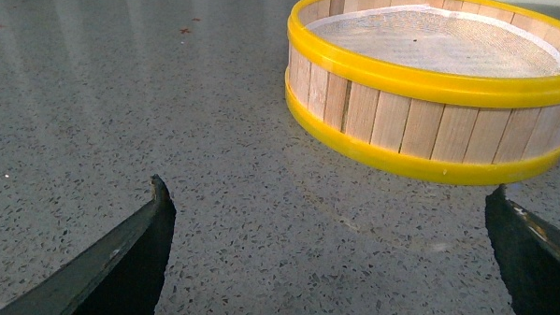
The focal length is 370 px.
**How far from the tips of my gripper is the yellow-rimmed steamer basket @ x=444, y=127?**
12.8 centimetres

